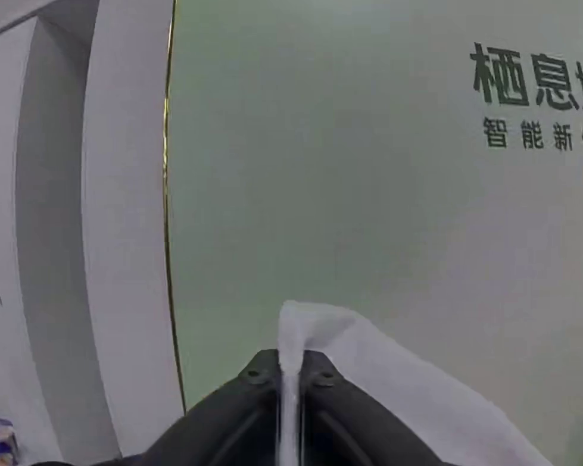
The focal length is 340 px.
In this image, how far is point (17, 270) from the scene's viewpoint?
3.664 ft

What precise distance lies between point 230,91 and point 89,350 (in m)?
1.539

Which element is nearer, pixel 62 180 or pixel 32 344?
pixel 32 344

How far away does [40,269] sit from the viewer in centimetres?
121.3

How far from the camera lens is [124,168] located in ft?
3.096

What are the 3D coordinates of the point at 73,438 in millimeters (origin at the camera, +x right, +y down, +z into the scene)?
(-1056, 1031, 1245)

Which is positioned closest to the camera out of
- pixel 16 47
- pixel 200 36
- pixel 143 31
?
pixel 200 36

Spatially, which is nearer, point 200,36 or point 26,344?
point 200,36

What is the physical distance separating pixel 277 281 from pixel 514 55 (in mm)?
472

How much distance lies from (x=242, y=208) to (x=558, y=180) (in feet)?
1.478

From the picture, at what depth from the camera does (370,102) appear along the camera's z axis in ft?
1.302

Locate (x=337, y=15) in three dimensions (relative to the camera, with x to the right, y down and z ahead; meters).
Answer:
(0.063, -0.291, 0.390)

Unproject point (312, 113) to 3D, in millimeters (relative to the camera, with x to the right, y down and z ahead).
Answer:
(26, -147, 400)

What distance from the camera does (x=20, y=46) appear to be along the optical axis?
3.488 ft

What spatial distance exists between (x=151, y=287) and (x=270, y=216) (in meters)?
0.686

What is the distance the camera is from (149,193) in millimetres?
932

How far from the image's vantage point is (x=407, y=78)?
39.3cm

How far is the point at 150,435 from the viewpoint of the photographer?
0.988m

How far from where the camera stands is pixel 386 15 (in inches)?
15.28

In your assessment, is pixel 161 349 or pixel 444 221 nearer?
pixel 444 221

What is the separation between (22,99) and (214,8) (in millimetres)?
1281

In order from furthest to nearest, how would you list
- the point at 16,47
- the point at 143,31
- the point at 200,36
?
the point at 16,47 > the point at 143,31 > the point at 200,36

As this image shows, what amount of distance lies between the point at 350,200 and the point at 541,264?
29.7 cm
